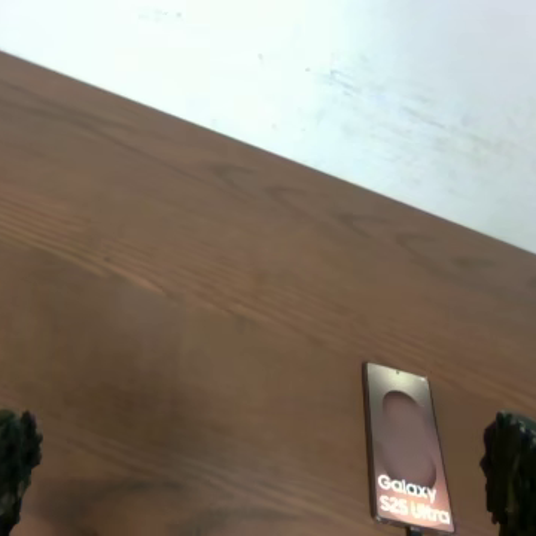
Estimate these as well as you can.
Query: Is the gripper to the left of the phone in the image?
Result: Yes
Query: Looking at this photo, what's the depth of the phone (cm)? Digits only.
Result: 45.7
